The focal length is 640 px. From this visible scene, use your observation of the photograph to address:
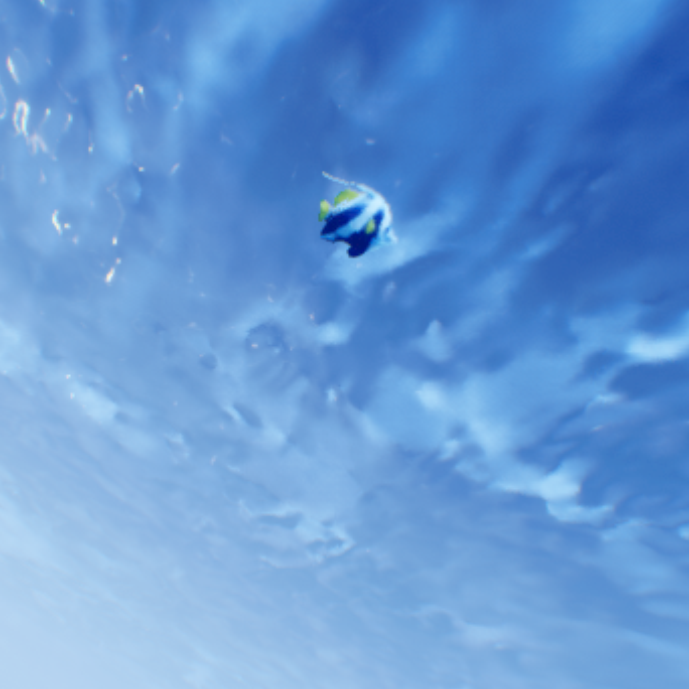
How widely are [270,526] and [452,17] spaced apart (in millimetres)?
15200

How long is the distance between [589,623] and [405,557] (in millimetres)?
4449

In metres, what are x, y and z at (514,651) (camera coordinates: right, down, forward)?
(4.54, 8.37, 18.16)

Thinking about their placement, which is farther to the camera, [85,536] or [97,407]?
[85,536]

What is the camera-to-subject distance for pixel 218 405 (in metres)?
15.9

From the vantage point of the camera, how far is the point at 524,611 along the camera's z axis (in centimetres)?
1651

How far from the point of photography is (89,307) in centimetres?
1529

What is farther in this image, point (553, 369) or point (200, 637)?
point (200, 637)

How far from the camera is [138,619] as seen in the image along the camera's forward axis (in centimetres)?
3313

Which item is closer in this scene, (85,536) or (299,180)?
(299,180)

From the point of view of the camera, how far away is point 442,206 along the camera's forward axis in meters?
9.68

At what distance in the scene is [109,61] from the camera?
33.4ft

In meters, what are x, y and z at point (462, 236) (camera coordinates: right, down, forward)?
(1.73, -1.63, 9.89)

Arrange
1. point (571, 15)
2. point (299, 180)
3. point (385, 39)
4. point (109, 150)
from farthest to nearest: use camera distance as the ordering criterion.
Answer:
point (109, 150), point (299, 180), point (385, 39), point (571, 15)

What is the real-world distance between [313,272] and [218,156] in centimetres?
261

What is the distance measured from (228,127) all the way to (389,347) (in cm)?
484

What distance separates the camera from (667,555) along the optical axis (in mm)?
12944

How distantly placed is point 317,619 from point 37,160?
17.5 metres

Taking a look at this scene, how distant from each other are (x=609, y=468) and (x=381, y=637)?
488 inches

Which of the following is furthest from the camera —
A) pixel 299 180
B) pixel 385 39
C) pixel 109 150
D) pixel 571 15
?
pixel 109 150

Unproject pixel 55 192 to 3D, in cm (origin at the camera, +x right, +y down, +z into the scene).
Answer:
(-606, -316, 1292)

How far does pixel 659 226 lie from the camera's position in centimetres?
866

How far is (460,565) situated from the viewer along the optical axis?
1629cm
